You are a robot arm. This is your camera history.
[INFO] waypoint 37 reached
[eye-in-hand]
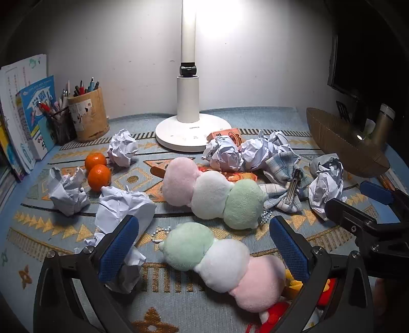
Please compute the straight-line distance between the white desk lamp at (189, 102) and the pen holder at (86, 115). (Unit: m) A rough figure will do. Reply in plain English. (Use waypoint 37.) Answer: The segment joining the white desk lamp at (189, 102) and the pen holder at (86, 115) has a length of 0.24 meters.
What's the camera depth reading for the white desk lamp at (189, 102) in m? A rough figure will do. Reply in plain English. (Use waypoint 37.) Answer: The white desk lamp at (189, 102) appears at a camera distance of 0.30 meters.
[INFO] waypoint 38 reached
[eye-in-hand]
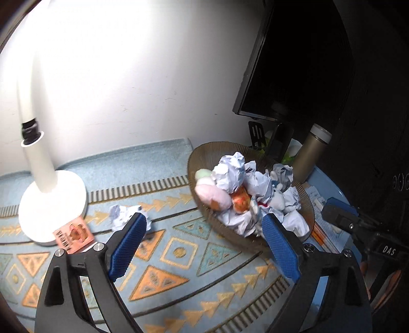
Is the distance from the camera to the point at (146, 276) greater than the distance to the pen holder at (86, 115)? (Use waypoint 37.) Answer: No
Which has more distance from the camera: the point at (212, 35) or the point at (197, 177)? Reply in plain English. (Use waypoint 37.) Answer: Between the point at (197, 177) and the point at (212, 35), the object deeper in the scene is the point at (212, 35).
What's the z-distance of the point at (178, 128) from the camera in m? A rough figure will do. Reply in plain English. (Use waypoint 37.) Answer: Along the camera's viewing axis, the point at (178, 128) is 0.31 meters out.
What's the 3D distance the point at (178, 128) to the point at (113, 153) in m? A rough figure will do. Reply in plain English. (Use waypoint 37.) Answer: The segment joining the point at (178, 128) and the point at (113, 153) has a length of 0.14 meters.
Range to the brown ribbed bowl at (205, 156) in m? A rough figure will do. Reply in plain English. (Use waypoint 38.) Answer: The brown ribbed bowl at (205, 156) is at a depth of 0.32 meters.
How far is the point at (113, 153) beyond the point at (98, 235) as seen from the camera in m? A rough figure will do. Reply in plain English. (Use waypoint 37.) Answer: Relative to the point at (98, 235), the point at (113, 153) is further back by 0.11 meters.
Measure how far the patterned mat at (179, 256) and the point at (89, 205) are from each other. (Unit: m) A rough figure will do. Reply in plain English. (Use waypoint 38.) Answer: The straight-line distance between the patterned mat at (179, 256) and the point at (89, 205) is 0.17 meters.
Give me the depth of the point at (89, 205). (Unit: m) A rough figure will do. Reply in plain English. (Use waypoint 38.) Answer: Along the camera's viewing axis, the point at (89, 205) is 0.21 meters out.
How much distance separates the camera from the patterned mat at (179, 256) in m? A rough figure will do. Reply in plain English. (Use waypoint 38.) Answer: The z-distance from the camera to the patterned mat at (179, 256) is 0.20 meters.
